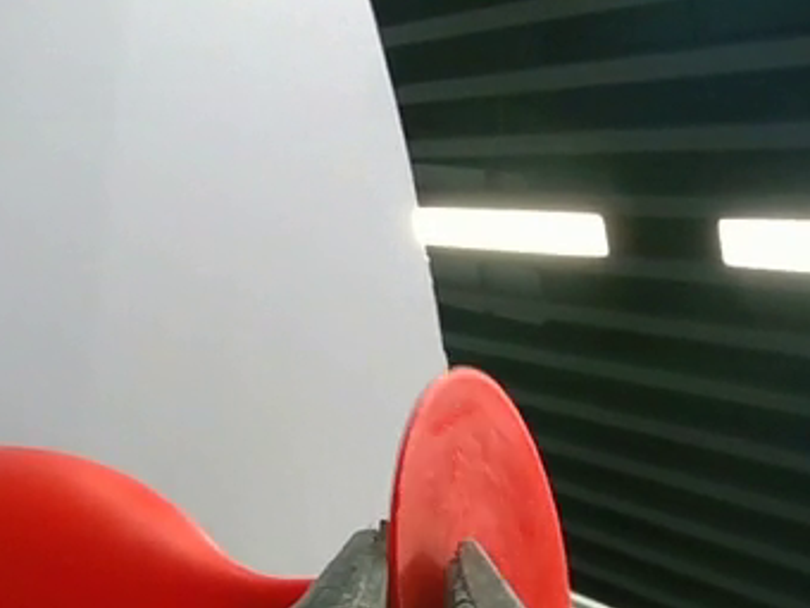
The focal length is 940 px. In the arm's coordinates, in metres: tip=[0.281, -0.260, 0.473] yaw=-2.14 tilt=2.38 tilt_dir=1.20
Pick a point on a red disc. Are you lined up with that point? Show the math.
Red disc: pixel (472, 480)
Where the gripper would land, going straight down: (414, 551)
Error right in the image ≈ -0.001 m
Error up in the image ≈ -0.003 m
Image right, in the arm's axes = (cos(yaw), sin(yaw)) = (cos(-2.14), sin(-2.14)) = (-0.539, -0.842)
Image up, in the arm's axes = (-sin(yaw), cos(yaw)) = (0.842, -0.539)
Move = error right × image right + error up × image up = -0.001 × (-0.539, -0.842) + (-0.003) × (0.842, -0.539) = (-0.002, 0.002) m
Goal = tip + move = (0.281, -0.260) + (-0.002, 0.002) = (0.279, -0.258) m
Length of the move = √((-0.002)² + 0.002²) = 0.003 m
Lined up (within 0.02 m)? 0.003 < 0.02, so yes
